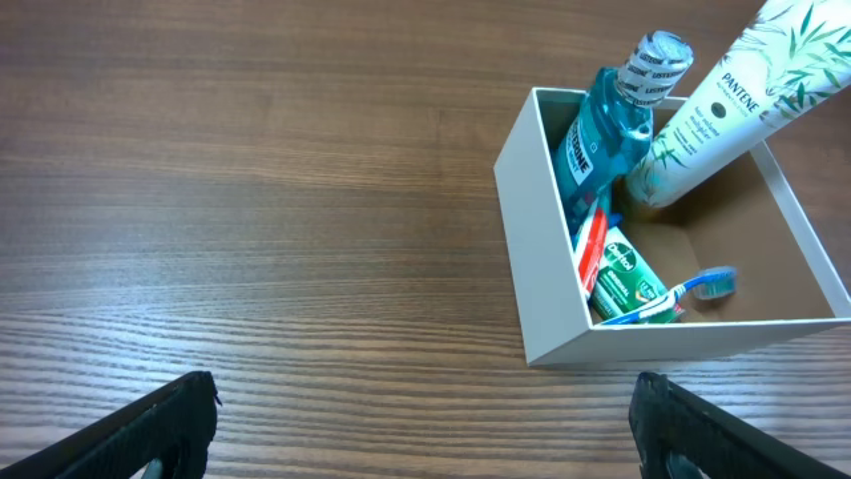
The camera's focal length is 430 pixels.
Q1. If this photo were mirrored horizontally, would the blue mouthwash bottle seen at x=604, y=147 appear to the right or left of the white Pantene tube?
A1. Right

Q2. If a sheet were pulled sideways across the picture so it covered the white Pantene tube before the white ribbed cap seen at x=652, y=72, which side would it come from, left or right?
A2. Right

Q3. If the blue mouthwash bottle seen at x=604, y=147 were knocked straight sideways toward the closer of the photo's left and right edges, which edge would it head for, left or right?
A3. Right

